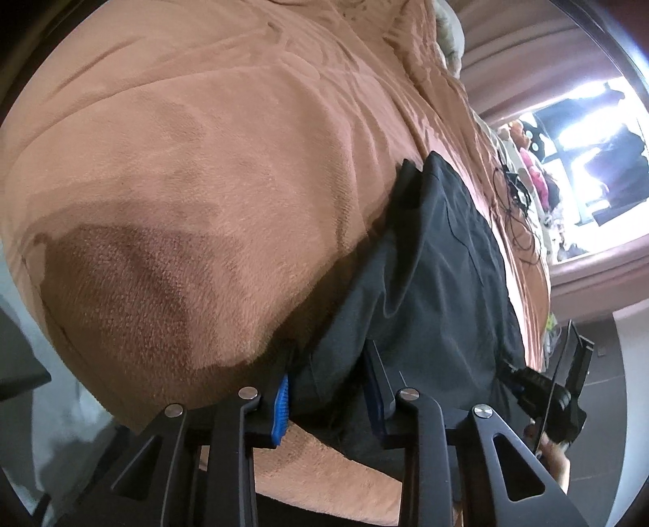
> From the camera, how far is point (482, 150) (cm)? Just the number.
58.0
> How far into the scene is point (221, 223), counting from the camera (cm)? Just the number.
10.5
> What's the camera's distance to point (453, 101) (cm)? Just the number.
51.1
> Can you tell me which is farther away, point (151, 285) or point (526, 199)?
point (526, 199)
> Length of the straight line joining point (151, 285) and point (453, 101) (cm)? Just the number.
80.4
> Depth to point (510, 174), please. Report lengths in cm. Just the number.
63.2
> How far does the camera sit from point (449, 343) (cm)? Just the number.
16.9
